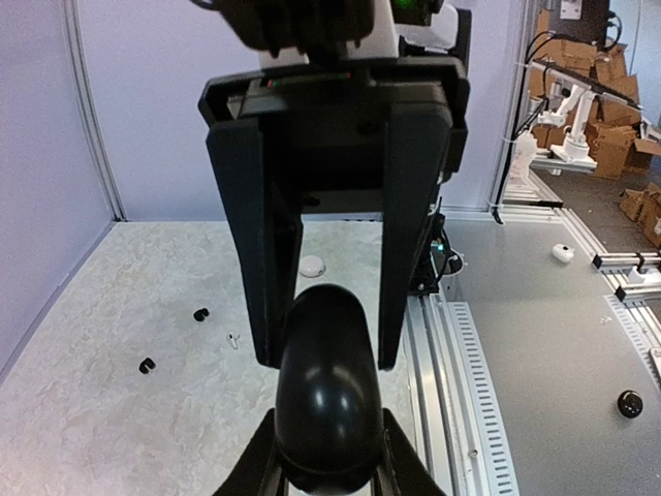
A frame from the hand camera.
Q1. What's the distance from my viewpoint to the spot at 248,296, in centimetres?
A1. Around 10.6cm.

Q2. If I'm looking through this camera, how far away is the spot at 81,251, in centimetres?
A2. Around 73.0cm.

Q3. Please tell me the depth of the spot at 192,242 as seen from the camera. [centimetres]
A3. Around 75.6cm.

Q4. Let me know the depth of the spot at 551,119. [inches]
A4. Around 40.7in.

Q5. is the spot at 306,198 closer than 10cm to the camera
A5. No.

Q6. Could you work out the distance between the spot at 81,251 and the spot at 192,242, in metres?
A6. Around 0.312m.

